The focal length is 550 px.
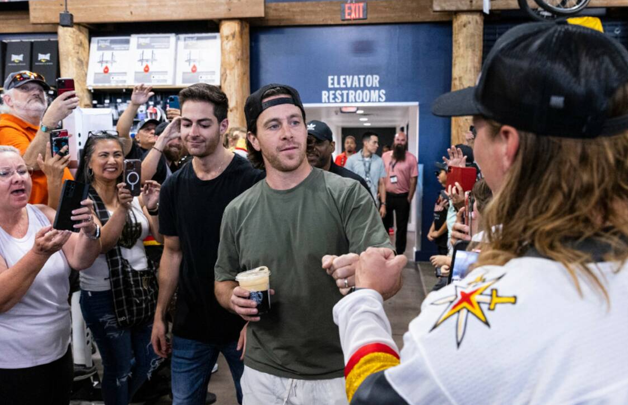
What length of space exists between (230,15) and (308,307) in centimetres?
551

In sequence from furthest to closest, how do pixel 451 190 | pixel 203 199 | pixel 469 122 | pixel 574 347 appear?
pixel 469 122 > pixel 451 190 > pixel 203 199 > pixel 574 347

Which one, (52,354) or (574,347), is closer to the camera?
(574,347)

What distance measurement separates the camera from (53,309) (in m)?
2.38

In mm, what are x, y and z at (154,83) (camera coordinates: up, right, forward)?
(1489, -1992, 6868)

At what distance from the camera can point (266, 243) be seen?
1.91 meters

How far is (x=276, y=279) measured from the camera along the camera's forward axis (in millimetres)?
1887

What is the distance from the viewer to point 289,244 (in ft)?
6.22

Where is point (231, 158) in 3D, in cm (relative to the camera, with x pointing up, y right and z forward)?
(21, -39, 261)

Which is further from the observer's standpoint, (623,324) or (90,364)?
(90,364)

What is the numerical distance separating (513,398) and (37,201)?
9.09 ft

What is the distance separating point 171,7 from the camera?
21.9 ft

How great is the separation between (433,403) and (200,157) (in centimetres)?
196

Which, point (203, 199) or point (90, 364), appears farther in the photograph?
point (90, 364)

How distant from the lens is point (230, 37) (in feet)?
21.9

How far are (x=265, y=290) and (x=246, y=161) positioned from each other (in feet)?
3.18

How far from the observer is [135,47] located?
704 cm

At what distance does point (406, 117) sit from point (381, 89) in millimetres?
3731

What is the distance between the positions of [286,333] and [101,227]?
144cm

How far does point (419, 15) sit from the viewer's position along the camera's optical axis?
22.7 feet

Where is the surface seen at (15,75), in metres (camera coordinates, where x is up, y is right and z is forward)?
(0.72, -1.69, 3.11)

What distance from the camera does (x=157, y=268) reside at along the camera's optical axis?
3.84 m

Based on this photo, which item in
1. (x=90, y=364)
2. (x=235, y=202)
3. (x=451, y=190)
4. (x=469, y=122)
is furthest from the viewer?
(x=469, y=122)
